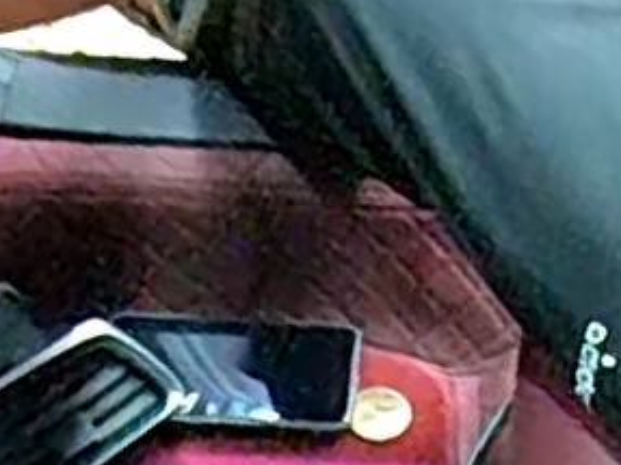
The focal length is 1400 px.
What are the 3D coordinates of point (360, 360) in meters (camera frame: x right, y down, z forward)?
(0.033, 0.084, 0.928)

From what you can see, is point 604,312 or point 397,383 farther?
point 397,383

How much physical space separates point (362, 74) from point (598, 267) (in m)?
0.14

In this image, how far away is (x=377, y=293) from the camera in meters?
0.92

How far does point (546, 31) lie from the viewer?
22.97 inches

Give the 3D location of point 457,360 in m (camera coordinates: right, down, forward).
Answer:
(0.097, 0.085, 0.924)

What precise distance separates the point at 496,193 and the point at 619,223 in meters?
0.06

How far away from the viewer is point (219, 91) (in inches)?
36.20

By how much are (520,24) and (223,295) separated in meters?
0.40

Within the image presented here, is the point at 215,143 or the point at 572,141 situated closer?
the point at 572,141

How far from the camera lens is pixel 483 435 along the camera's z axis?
0.88 m

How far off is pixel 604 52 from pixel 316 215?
1.168 feet

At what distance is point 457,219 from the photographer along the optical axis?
0.59 meters

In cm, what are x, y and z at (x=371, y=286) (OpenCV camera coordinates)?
(4.0, 3.5, 92.0)

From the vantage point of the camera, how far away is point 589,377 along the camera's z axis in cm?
55.4

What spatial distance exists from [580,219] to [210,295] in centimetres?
42.4

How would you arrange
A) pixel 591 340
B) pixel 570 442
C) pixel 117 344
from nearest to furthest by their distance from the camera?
pixel 591 340, pixel 570 442, pixel 117 344

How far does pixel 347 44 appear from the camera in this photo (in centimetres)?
61.1

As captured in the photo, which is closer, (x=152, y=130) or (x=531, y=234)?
(x=531, y=234)

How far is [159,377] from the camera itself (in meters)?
0.85

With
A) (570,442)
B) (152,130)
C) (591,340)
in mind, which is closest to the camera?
(591,340)

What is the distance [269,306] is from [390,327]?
0.08 m

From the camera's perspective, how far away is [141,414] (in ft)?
2.80
